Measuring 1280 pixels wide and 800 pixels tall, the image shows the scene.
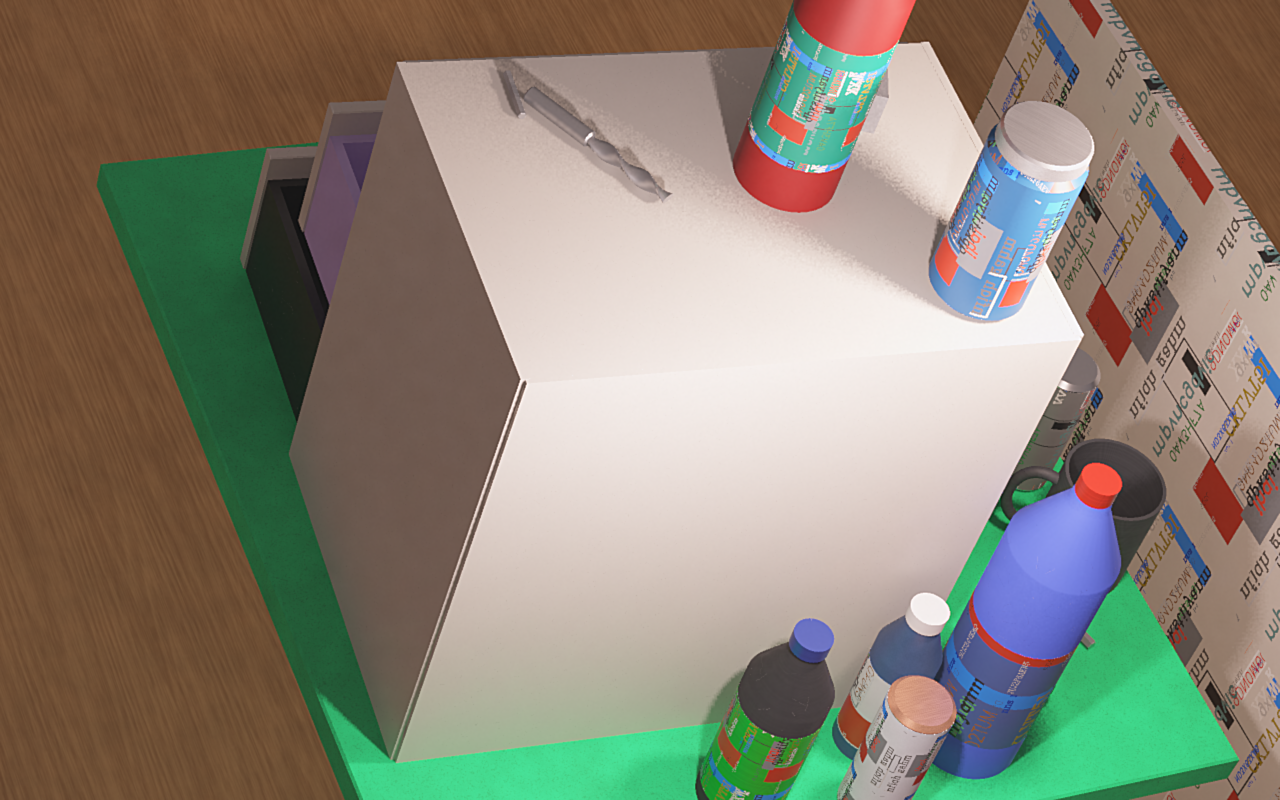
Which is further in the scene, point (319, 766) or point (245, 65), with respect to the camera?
point (245, 65)

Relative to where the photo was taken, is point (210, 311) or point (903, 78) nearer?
point (903, 78)

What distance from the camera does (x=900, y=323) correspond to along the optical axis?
90.19 inches

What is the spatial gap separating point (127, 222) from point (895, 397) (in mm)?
764

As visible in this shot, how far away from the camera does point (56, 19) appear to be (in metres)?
4.142

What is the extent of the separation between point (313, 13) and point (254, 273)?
1597 mm

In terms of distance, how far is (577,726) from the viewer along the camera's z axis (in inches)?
98.65

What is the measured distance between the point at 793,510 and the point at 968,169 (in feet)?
0.917

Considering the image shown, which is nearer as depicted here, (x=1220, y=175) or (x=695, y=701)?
(x=695, y=701)

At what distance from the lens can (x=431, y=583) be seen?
2352 mm

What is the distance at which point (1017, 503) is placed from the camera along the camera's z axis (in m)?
2.807

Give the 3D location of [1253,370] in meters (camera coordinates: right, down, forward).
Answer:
(0.531, -0.026, 2.897)

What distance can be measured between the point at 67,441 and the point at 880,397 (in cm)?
160.6

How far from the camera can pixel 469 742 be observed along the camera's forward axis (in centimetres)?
247.4

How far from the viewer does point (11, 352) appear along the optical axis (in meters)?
3.761

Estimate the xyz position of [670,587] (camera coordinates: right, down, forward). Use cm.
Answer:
(2.2, 13.5, 240.1)

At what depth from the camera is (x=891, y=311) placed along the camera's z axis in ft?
7.534

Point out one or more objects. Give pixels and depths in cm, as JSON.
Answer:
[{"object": "can", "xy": [900, 741], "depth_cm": 245.3}, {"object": "bottle", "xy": [1027, 621], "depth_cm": 245.7}]
